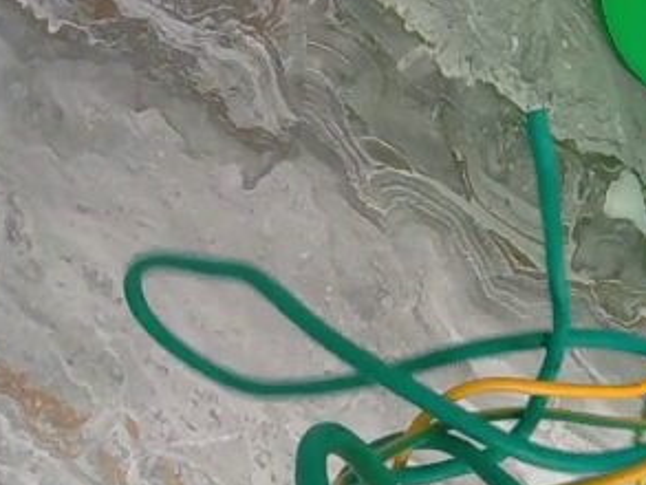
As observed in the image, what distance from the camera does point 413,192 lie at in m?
0.23

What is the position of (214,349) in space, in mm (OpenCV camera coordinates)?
(-25, 25, 201)

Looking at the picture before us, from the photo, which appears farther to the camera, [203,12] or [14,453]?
[203,12]

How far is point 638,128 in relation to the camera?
0.28 m

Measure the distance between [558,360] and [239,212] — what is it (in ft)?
0.34

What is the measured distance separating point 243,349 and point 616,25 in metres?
0.16

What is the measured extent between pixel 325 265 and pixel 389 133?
0.04 m

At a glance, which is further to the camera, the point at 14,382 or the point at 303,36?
the point at 303,36

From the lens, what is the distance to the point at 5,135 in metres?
0.18

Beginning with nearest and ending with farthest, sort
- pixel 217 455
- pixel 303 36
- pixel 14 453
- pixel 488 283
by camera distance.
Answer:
pixel 14 453
pixel 217 455
pixel 303 36
pixel 488 283

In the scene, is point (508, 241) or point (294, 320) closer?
point (294, 320)

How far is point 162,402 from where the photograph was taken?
19.3 centimetres

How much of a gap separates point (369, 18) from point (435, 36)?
0.072 feet

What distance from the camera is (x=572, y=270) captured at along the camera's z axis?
0.860 ft

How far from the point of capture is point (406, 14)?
0.24m

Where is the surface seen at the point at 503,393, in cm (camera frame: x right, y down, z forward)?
(5.1, 4.3, 24.4)

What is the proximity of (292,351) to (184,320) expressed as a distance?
2.9 centimetres

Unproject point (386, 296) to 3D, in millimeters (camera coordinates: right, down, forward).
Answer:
(17, 14, 227)

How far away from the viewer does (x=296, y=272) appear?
0.21m

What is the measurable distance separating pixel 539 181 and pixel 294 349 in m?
0.09

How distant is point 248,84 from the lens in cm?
21.3

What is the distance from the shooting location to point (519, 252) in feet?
0.83

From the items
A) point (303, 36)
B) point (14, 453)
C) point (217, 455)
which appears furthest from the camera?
point (303, 36)
